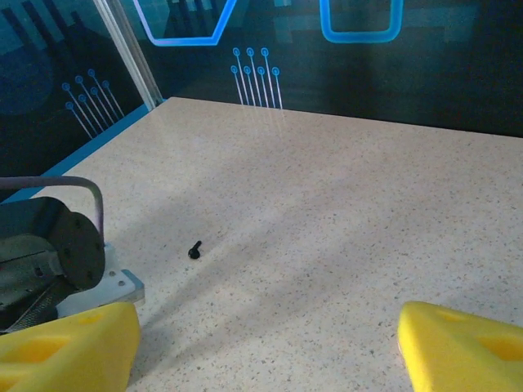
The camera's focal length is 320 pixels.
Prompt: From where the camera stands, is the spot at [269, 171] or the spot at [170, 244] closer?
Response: The spot at [170, 244].

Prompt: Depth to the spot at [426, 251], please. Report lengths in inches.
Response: About 15.2 in.

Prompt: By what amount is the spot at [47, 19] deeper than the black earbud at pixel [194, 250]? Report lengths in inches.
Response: About 9.3 in.

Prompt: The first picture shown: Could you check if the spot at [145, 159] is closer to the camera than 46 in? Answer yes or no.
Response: Yes.

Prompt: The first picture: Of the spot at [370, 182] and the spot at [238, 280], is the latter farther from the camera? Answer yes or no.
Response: No.

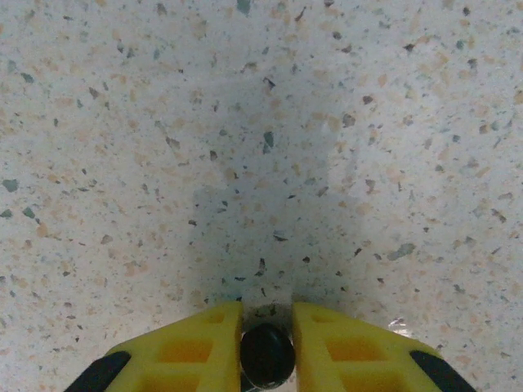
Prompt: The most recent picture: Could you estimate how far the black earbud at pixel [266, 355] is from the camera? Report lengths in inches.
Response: About 3.5 in.

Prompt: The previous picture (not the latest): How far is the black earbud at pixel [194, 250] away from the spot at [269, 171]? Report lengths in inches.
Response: About 7.7 in.

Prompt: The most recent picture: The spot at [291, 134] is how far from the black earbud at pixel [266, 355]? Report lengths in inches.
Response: About 2.4 in.

